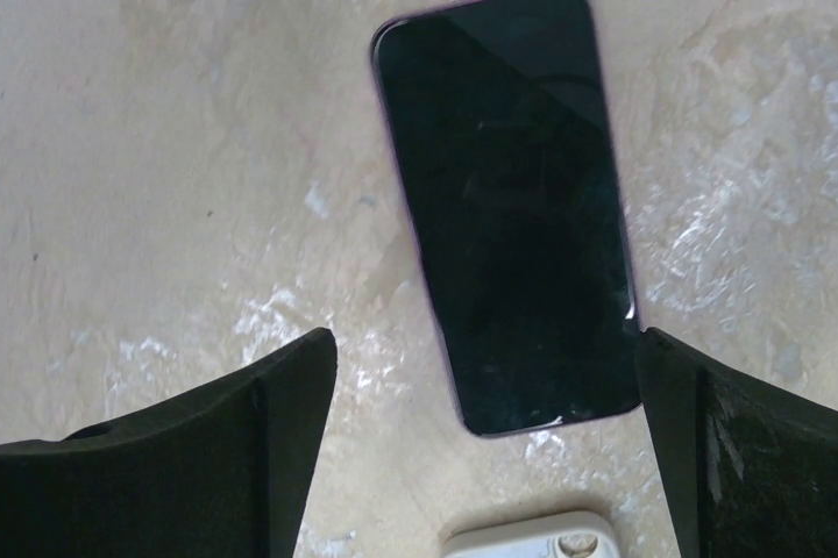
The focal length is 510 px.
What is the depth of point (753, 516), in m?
0.085
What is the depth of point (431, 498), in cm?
20.8
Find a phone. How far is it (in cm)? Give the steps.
Pixel: (512, 222)
Endpoints: (415, 231), (619, 195)
Span in the image = sqrt((619 - 415)^2 + (231 - 195)^2) = 207 px
Real span: about 7.1 cm
Distance from the camera = focal length * real span / span in the image = 510 * 7.1 / 207 = 17.5 cm
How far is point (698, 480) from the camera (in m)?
0.105
